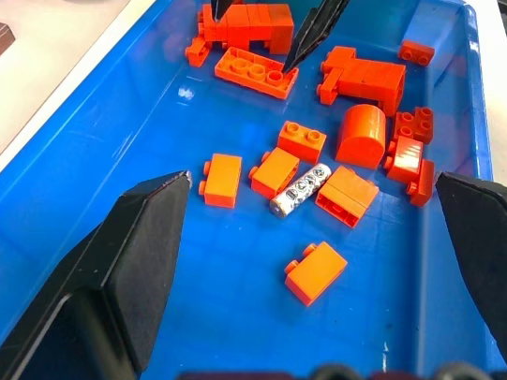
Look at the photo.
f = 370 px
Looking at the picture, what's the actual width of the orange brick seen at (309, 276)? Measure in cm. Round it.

Something like 2 cm.

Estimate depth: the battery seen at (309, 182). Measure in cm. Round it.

That's 23 cm.

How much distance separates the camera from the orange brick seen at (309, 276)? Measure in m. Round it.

Roughly 0.19 m from the viewpoint.

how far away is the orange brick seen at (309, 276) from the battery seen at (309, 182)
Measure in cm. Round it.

6 cm or so.

